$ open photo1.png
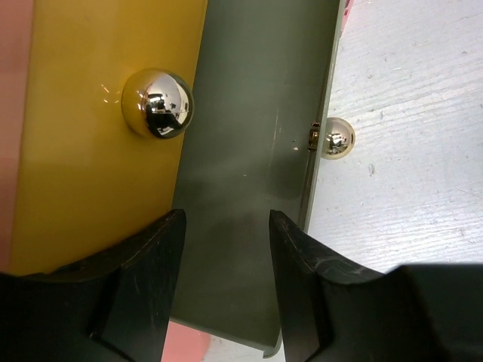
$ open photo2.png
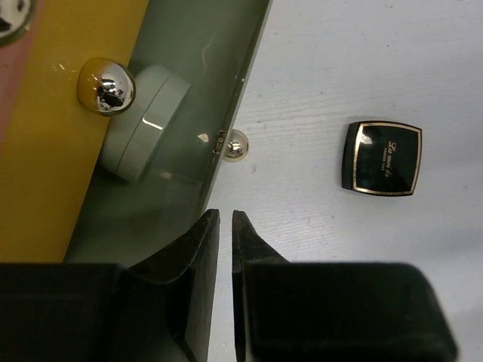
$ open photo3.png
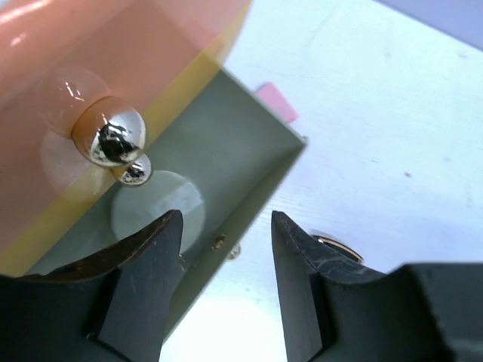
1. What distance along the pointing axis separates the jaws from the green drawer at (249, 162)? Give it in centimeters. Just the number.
10.2
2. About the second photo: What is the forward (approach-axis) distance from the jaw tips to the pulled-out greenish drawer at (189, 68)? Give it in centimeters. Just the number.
14.3
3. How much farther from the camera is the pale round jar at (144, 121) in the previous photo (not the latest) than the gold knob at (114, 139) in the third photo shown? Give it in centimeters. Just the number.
7.6
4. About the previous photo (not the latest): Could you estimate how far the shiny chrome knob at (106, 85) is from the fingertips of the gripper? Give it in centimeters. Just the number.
7.9
